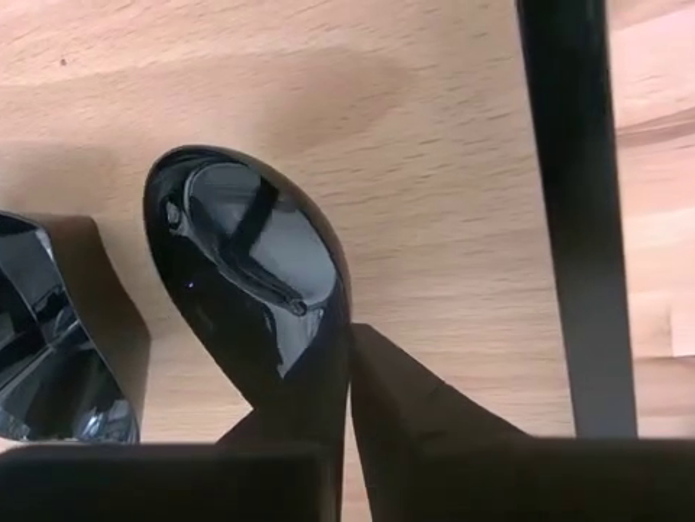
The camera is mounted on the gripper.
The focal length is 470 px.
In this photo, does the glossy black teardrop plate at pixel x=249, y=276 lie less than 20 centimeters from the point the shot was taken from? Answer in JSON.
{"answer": true}
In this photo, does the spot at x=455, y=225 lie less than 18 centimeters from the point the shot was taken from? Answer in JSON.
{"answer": true}
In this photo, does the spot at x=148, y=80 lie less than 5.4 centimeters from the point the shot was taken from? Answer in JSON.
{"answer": false}
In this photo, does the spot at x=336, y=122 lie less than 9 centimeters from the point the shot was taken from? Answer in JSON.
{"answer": false}
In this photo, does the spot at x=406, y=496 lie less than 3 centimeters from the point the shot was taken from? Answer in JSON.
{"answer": false}
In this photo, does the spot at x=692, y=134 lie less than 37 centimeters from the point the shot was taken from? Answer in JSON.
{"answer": true}
